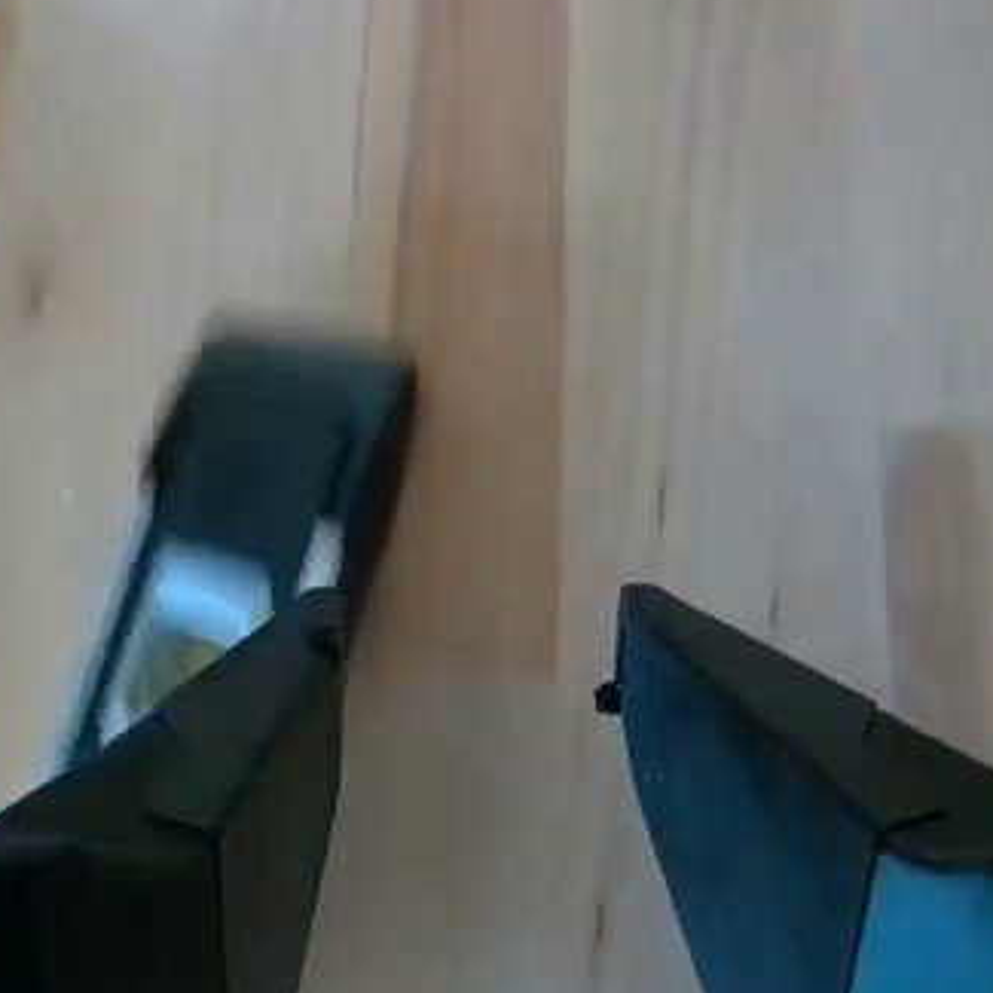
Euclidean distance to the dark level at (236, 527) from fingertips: 5.6 cm
